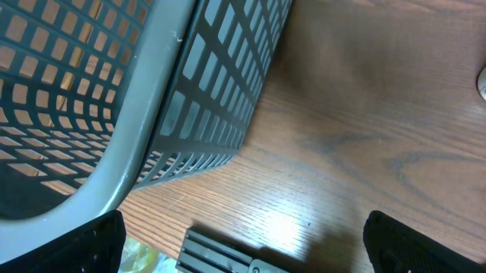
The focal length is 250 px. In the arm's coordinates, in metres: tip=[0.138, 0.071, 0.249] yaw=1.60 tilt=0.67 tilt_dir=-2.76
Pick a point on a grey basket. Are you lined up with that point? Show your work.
Grey basket: at (147, 67)
Spot straight below the gripper: (291, 192)
Error right in the picture ≈ -0.039 m
Error up in the picture ≈ 0.063 m
Picture right, in the arm's axes = (cos(yaw), sin(yaw)) = (cos(1.60), sin(1.60)) = (-0.029, 1.000)
Picture up, in the arm's axes = (-sin(yaw), cos(yaw)) = (-1.000, -0.029)
Move = error right · picture right + error up · picture up = -0.039 · (-0.029, 1.000) + 0.063 · (-1.000, -0.029) = (-0.062, -0.041) m
New position = tip + move = (0.138, 0.071) + (-0.062, -0.041) = (0.076, 0.030) m
Length of the move = √((-0.062)² + (-0.041)²) = 0.074 m
Lined up (within 0.02 m)? 0.074 ≥ 0.02, so no
